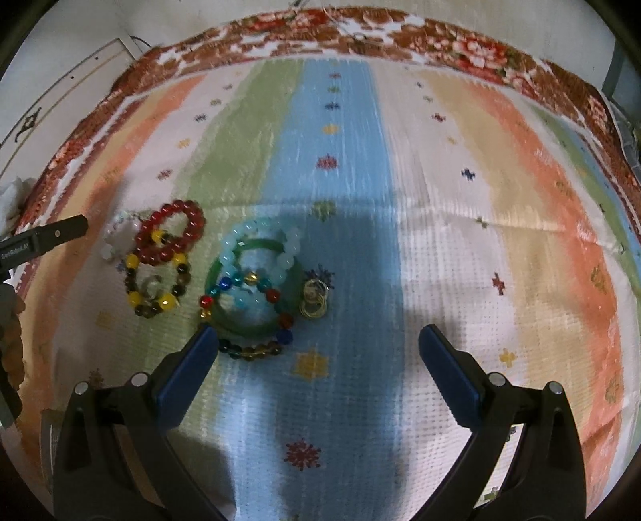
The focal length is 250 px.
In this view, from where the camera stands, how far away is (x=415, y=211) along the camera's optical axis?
0.19 metres

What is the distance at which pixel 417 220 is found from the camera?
0.608 feet

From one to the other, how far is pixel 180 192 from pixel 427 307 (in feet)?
0.82

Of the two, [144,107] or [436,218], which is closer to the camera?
[436,218]

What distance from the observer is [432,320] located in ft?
0.49

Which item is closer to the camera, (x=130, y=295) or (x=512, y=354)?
(x=512, y=354)

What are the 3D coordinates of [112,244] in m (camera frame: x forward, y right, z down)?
(0.195, -0.226, -0.016)

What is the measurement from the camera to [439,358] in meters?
0.09

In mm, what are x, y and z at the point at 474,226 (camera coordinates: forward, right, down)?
(181, 132, -28)

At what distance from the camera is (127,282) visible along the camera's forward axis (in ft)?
0.55

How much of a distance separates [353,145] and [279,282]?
0.522 ft

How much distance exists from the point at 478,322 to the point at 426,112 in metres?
0.27

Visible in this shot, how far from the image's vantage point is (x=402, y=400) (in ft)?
0.41

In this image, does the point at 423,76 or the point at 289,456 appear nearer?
the point at 289,456

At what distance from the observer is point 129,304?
16.3 cm

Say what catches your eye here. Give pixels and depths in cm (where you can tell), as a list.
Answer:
- green bangle [256,292]
- multicoloured bead bracelet [244,316]
- light blue bead bracelet [261,249]
- striped cloth [400,200]: 19.5 cm

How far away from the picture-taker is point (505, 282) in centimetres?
15.6

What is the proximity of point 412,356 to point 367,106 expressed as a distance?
29.0 cm
